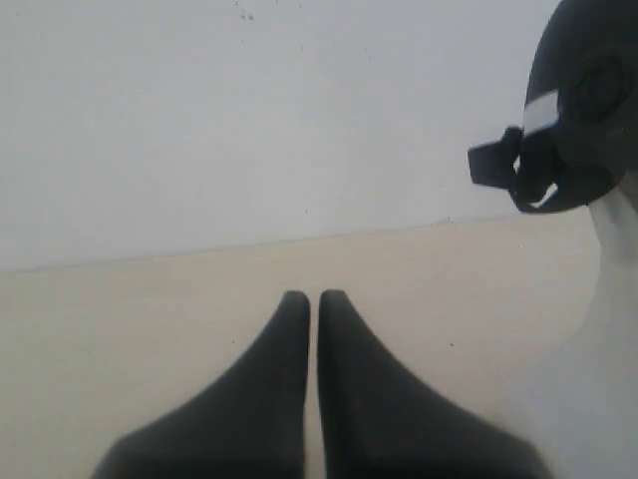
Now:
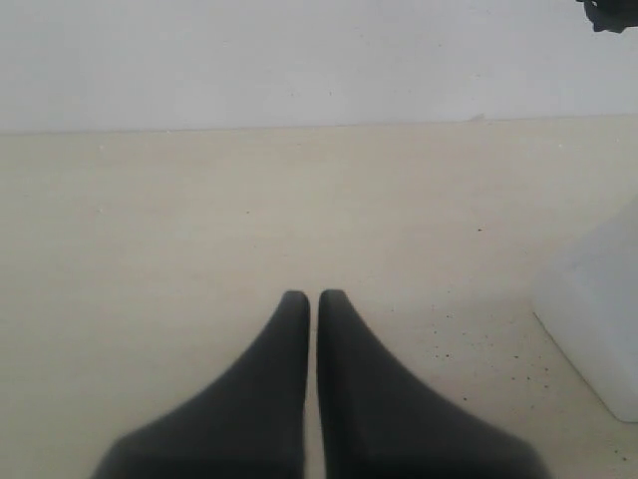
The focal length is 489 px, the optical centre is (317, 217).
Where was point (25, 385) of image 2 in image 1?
out of view
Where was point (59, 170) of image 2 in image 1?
[54, 308]
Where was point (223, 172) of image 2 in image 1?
[212, 297]
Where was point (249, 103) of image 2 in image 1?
[233, 223]
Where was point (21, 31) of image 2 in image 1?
[18, 180]
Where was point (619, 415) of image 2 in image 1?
out of view
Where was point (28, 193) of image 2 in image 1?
[25, 337]
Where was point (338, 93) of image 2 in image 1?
[315, 208]
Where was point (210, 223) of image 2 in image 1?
[201, 356]
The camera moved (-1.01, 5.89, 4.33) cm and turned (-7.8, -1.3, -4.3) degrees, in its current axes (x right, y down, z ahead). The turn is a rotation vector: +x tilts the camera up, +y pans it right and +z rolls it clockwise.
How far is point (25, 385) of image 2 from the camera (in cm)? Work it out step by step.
In image 1: out of view, so can't triangulate
Depth by eye ≈ 32.1 cm
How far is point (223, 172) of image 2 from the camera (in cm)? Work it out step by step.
In image 1: (212, 297)
Lens distortion: small
With the camera's turn undone = (212, 297) rotated by (7.8, 1.3, 4.3) degrees = (222, 222)
Shift in y = 222 - 172 = 50 px
Pixels from centre = 222 - 217 = 5 px
Depth = (focal length × move down - pixels from centre × move ahead) / shift = (489 × 5.89 - 5 × 4.33) / 50 = (2880.21 - 21.65) / 50 = 2858.56 / 50 = 57.2 cm
